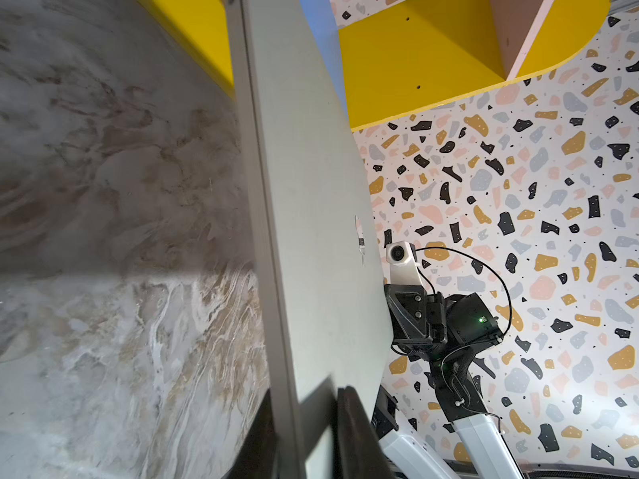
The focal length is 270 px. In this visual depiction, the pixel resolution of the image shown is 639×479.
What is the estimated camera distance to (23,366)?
14.3cm

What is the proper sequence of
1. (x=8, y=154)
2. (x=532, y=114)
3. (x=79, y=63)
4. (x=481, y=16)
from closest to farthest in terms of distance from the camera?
1. (x=8, y=154)
2. (x=79, y=63)
3. (x=481, y=16)
4. (x=532, y=114)

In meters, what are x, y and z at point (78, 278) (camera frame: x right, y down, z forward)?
(-0.161, 0.024, 0.175)

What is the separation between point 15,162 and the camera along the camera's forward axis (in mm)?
154

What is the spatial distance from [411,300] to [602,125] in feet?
2.358

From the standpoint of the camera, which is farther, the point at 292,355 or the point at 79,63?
the point at 79,63

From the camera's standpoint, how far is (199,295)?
0.275 metres

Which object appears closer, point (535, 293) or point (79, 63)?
point (79, 63)

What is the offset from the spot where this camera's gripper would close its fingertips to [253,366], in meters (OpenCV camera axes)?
(-0.085, 0.103, 0.253)

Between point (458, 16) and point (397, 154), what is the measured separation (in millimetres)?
362

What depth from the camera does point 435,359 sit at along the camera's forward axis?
0.428m

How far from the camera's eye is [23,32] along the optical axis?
0.169 metres

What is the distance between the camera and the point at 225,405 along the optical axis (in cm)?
28.9

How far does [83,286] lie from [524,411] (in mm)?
891

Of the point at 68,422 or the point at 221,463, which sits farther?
the point at 221,463

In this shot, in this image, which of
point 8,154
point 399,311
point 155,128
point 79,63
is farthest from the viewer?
point 399,311

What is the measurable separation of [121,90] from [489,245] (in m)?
0.801

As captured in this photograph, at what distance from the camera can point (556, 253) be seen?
0.679m

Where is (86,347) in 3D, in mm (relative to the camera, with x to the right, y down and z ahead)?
(-155, 67, 173)

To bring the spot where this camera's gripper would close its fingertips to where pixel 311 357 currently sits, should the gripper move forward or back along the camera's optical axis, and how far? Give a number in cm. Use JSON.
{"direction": "back", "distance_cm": 2.0}

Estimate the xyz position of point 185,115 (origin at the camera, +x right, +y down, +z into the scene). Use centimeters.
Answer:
(-14.7, -12.7, 29.5)

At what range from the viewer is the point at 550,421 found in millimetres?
634

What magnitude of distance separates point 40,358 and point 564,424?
3.071 ft

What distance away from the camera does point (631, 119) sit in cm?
65.5

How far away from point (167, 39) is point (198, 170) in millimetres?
126

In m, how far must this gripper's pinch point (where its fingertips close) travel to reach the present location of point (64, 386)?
0.171

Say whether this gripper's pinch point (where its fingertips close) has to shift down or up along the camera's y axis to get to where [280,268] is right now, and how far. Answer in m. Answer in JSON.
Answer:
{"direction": "up", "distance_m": 0.047}
